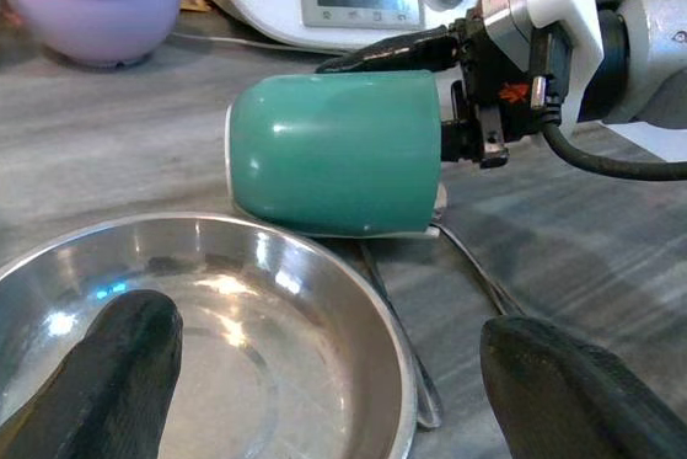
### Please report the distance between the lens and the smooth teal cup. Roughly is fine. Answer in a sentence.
The photo places the smooth teal cup at a depth of 9 inches.

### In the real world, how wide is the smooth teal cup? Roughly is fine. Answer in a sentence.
The real width of the smooth teal cup is roughly 4 inches.

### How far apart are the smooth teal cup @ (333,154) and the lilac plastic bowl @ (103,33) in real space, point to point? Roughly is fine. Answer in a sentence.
Measured in 3D, the distance from the smooth teal cup @ (333,154) to the lilac plastic bowl @ (103,33) is 10 inches.

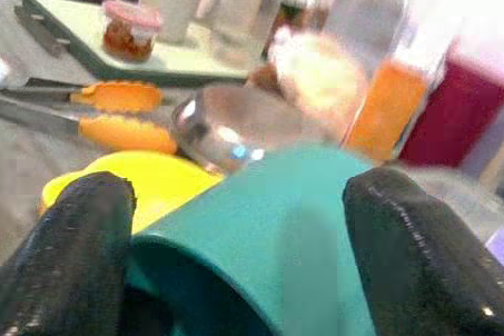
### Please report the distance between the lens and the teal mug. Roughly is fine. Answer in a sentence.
The photo places the teal mug at a depth of 4 inches.

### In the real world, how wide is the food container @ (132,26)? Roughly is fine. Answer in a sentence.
The real width of the food container @ (132,26) is roughly 3 inches.

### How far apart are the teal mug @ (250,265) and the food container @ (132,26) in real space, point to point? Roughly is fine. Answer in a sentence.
Measured in 3D, the distance from the teal mug @ (250,265) to the food container @ (132,26) is 20 inches.

